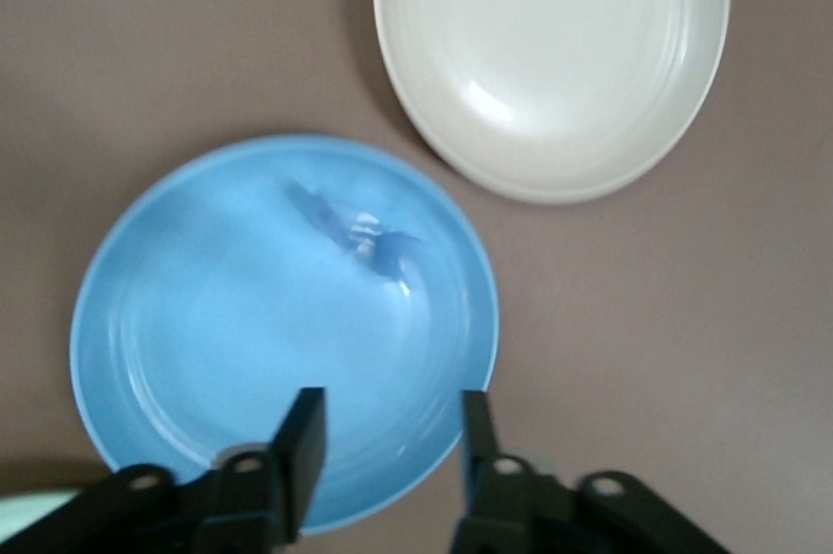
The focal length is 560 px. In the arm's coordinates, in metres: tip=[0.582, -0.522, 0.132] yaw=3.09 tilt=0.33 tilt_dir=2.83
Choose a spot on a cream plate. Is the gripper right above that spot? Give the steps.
Cream plate: at (555, 2)
Where the gripper would land: (327, 306)
Offset right in the picture ~ 0.127 m
Offset up in the picture ~ 0.156 m
Picture right, in the arm's axes = (cos(yaw), sin(yaw)) = (cos(3.09), sin(3.09)) = (-0.999, 0.052)
Picture up, in the arm's axes = (-sin(yaw), cos(yaw)) = (-0.052, -0.999)
Move = offset right * picture right + offset up * picture up = 0.127 * (-0.999, 0.052) + 0.156 * (-0.052, -0.999) = (-0.135, -0.149) m
New position = tip + move = (0.582, -0.522) + (-0.135, -0.149) = (0.447, -0.671) m
Length of the move = sqrt((-0.135)**2 + (-0.149)**2) = 0.201 m
Lined up (within 0.02 m)? 0.201 >= 0.02, so no
